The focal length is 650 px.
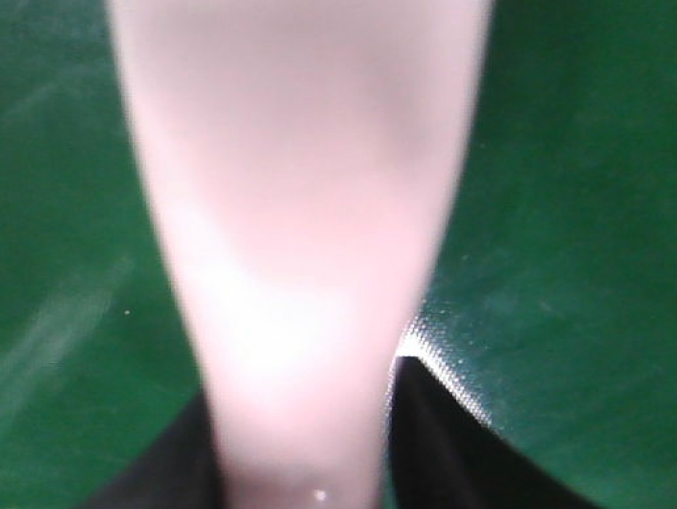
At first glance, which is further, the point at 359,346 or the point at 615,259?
the point at 615,259

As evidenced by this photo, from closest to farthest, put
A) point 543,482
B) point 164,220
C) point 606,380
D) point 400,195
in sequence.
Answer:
1. point 543,482
2. point 400,195
3. point 164,220
4. point 606,380

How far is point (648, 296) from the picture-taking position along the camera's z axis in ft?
0.493

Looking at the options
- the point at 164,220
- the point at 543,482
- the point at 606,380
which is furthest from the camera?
the point at 606,380

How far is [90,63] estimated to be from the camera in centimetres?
13.0

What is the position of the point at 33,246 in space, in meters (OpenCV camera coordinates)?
(-0.071, -0.002, 0.149)

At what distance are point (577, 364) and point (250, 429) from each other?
0.096m

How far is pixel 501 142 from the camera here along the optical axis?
133 mm

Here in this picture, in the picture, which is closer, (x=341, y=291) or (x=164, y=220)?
(x=341, y=291)

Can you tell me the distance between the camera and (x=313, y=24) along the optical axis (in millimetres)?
82

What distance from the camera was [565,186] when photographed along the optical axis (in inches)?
5.47

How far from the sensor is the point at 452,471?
0.268ft

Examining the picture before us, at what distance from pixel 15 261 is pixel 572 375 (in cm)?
13.5

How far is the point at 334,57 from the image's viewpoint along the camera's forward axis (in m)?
0.083

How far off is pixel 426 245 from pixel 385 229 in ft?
0.110

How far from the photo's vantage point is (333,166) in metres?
0.088

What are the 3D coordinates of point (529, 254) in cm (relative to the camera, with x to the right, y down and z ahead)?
(4.2, 0.0, 14.6)

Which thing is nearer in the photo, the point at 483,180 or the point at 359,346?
the point at 359,346

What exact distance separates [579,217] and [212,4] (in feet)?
0.305

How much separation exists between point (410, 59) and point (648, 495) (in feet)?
0.450

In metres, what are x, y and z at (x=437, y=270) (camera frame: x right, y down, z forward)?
(0.022, 0.004, 0.145)

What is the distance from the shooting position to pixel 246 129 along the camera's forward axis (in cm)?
8.9

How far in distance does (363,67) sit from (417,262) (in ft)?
0.187
